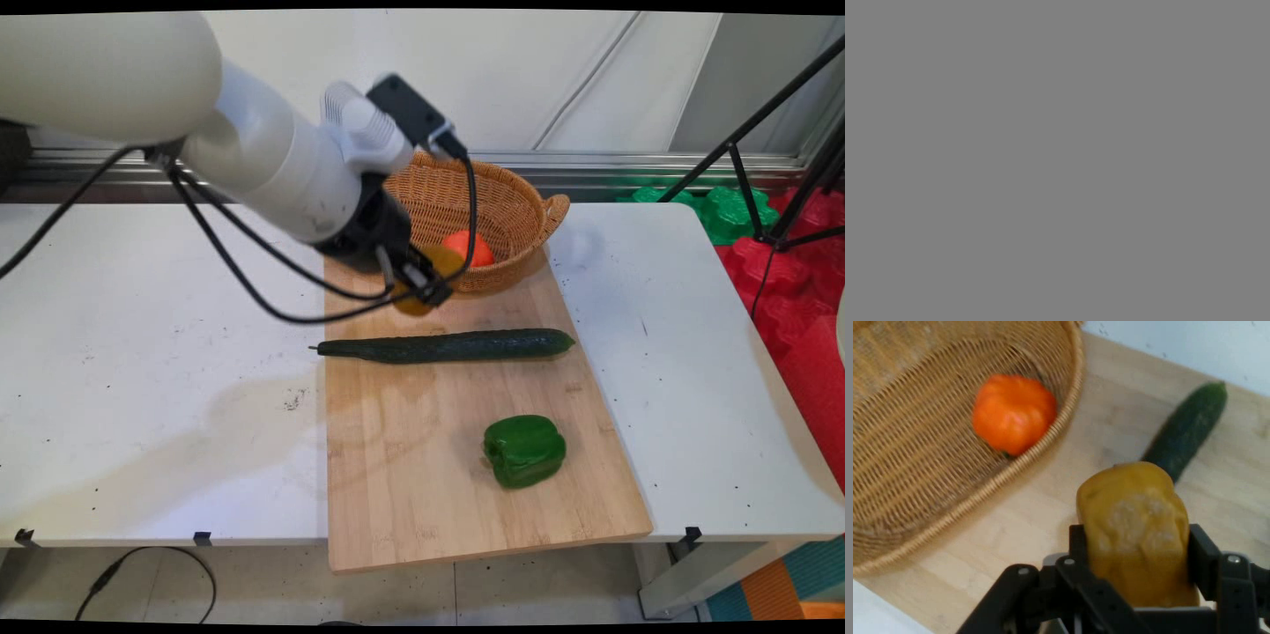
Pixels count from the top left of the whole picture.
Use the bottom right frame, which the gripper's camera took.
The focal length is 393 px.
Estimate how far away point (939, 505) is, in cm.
39.9
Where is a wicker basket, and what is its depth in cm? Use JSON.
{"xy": [924, 484], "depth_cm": 40.8}
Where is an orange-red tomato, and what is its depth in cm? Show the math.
Pixel: (1013, 412)
Endpoints: (985, 441), (1039, 380)
Size in the image = √((1039 − 985)² + (441 − 380)²) = 81 px
True size ≈ 7.6 cm
Depth = focal length × true size ÷ size in the image = 393 × 7.6 ÷ 81 = 36.9 cm
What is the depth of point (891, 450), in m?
0.424
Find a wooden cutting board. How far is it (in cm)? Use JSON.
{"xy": [1016, 537], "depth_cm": 39.8}
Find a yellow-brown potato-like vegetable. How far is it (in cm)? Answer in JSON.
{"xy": [1136, 533], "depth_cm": 15.9}
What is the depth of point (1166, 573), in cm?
15.7
